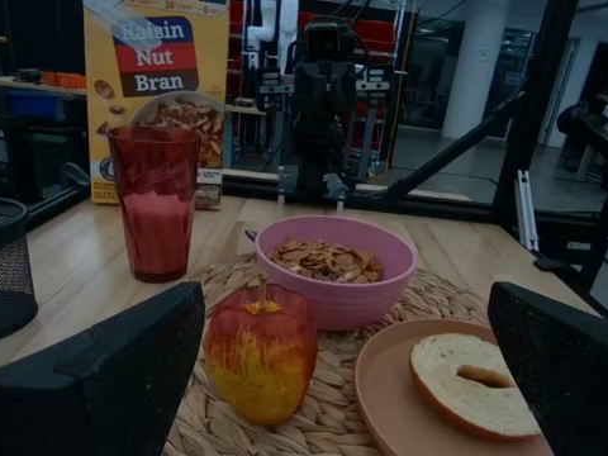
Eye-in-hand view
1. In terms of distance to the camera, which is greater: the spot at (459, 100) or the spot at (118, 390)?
The spot at (459, 100)
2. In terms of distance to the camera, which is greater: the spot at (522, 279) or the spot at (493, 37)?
The spot at (493, 37)
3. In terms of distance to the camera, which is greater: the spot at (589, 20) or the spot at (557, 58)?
The spot at (589, 20)
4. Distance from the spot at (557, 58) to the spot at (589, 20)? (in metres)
5.539 m
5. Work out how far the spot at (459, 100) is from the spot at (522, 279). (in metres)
5.259 m
